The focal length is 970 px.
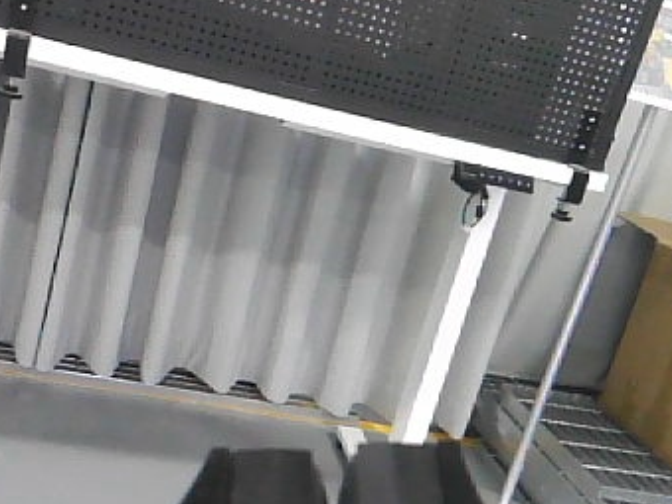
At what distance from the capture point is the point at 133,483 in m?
1.895

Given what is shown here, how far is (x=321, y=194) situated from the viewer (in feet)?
7.266

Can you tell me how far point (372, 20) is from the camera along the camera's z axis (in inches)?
55.92

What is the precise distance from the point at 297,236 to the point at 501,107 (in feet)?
2.767

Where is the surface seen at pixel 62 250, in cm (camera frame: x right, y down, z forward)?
(-58.7, -0.4, 208.8)

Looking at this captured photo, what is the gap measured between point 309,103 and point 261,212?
2.549 ft

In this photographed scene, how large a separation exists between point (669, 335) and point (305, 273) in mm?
847

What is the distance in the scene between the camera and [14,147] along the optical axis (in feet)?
6.619

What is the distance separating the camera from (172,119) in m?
2.084

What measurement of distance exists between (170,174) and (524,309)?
104.5cm

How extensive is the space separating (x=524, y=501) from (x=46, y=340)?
114.2 centimetres

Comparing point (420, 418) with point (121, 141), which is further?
point (121, 141)

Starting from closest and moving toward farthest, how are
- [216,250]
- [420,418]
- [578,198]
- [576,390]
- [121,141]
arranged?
[578,198], [420,418], [121,141], [216,250], [576,390]

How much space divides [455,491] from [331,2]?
4.423 ft

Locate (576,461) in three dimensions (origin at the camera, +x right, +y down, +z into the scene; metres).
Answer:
(0.516, 0.451, 2.097)

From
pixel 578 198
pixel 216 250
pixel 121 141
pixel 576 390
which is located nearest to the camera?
pixel 578 198

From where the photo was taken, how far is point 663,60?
1.757 metres

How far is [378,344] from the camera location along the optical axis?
94.08 inches

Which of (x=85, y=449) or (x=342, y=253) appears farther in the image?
(x=342, y=253)

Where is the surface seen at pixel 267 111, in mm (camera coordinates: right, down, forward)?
(-98, -201, 1394)

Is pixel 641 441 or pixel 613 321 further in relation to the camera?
pixel 613 321

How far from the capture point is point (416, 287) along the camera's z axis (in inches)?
92.52

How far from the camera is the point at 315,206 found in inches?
87.54
